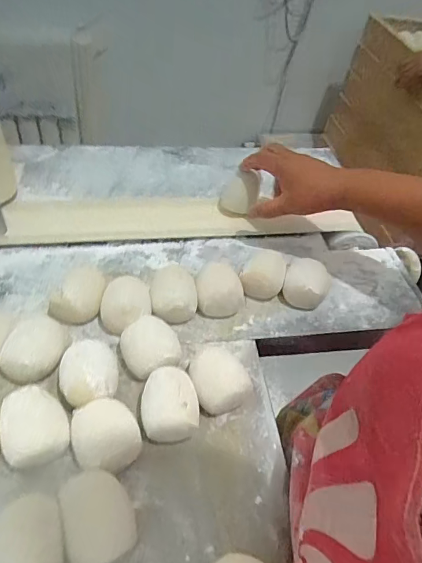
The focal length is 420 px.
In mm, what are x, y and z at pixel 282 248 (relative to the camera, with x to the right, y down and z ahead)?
(99, -45, 571)

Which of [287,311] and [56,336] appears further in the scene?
[287,311]

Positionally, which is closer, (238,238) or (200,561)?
(200,561)

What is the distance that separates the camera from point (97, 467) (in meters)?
0.333

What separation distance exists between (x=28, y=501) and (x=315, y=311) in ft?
1.140

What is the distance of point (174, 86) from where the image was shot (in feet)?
3.289

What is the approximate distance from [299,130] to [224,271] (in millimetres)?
1213

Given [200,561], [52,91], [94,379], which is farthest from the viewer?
[52,91]

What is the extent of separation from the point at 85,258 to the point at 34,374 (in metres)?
0.179

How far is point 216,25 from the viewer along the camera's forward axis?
64.0 centimetres

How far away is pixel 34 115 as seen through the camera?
1239 millimetres

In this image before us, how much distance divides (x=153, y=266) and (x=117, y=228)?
0.075 metres

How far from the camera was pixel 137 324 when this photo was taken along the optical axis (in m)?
0.415

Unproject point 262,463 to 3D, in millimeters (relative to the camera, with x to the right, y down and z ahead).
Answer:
(48, 167, 384)

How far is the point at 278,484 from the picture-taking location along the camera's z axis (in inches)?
14.65

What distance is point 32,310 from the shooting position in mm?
466

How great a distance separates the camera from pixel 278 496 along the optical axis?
36.5 cm

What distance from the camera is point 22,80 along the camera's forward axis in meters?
1.145

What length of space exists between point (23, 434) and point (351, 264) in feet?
1.432

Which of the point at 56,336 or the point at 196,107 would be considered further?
the point at 196,107

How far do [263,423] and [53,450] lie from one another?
191 millimetres

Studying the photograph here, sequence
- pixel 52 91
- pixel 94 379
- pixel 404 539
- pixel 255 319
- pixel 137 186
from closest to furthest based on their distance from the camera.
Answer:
pixel 404 539 < pixel 94 379 < pixel 255 319 < pixel 137 186 < pixel 52 91

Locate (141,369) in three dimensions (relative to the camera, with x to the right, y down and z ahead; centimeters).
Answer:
(-6.8, 8.6, 40.4)
